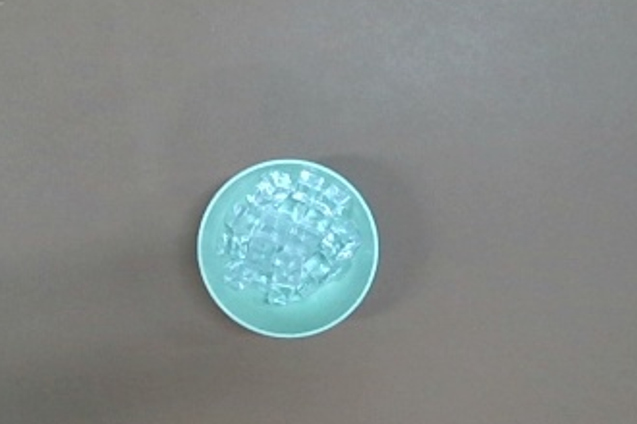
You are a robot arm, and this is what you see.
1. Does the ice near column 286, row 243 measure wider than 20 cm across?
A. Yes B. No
B
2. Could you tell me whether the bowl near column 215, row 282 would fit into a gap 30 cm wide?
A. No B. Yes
B
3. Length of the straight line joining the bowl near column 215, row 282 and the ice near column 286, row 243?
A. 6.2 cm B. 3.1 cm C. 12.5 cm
A
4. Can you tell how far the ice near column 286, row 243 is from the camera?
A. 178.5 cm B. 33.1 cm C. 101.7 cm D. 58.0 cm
D
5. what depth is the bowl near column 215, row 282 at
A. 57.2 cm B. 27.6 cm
A
